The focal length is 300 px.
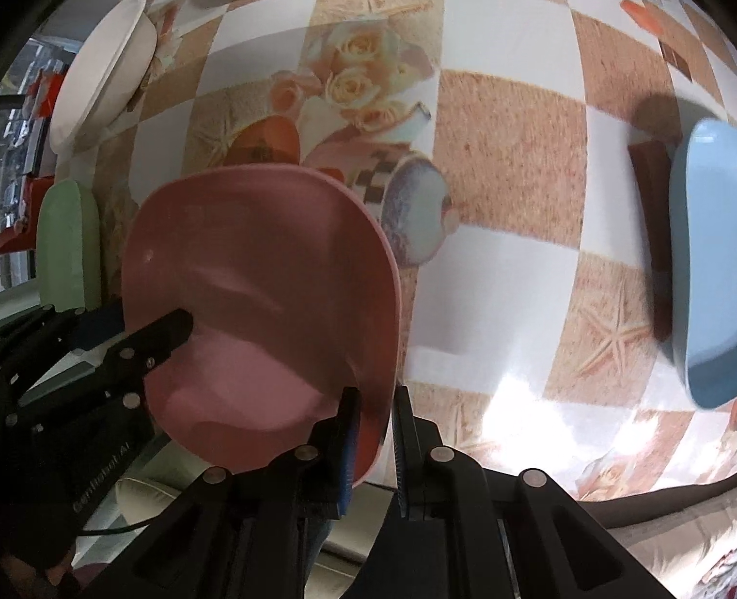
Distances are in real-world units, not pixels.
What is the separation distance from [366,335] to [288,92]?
14.1 centimetres

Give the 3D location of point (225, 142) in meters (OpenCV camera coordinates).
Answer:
(-0.087, -0.097, 0.150)

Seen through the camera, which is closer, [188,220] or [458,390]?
[188,220]

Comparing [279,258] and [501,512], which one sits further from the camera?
[279,258]

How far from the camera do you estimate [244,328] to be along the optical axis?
149 millimetres

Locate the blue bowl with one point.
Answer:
(717, 259)

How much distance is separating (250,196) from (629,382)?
0.224m

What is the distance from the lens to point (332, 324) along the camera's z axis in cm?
13.5

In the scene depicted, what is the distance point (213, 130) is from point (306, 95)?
6.6cm

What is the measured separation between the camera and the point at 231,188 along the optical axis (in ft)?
0.356

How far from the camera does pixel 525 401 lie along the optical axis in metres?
0.141

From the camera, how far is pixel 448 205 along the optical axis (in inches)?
5.18

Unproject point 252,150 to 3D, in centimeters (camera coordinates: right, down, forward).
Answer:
(-6.6, -8.6, 14.7)

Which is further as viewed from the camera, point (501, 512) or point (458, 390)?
point (458, 390)

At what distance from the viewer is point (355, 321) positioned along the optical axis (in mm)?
127

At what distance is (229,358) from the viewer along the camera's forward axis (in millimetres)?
154

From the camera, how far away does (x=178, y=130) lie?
0.156 m

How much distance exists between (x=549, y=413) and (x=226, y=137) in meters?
0.251
